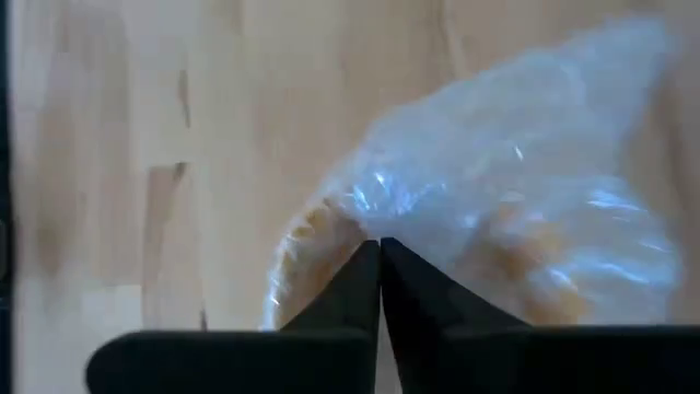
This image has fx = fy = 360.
Query: Does the camera see the point at (33, 57) at a greater distance than the point at (254, 155)?
Result: yes
Query: What's the length of the vector from the point at (333, 24) to the point at (125, 303) (m)?
Result: They're about 0.216 m apart.
Query: How far off is the point at (333, 24) from whoever took this picture (m)?
Result: 0.216 m.
Query: What's the camera depth reading for the point at (36, 54) (m)?
Result: Maybe 0.251 m.
